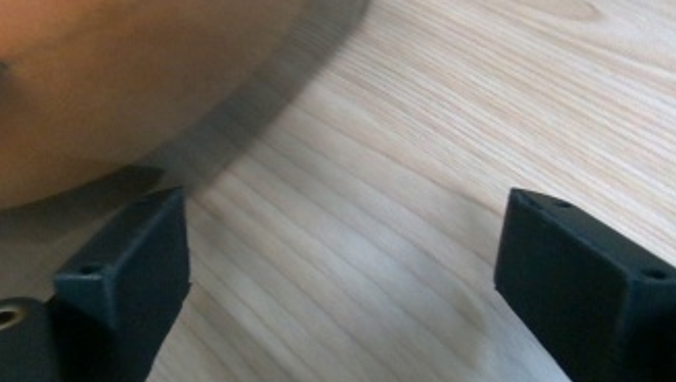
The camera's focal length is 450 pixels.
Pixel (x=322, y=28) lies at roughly 0.157m from the camera.
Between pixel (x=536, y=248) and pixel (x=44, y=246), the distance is 0.115m.
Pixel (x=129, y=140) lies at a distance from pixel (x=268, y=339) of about 0.071m.
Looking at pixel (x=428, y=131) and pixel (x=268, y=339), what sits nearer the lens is pixel (x=268, y=339).
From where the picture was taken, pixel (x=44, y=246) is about 0.110m away.
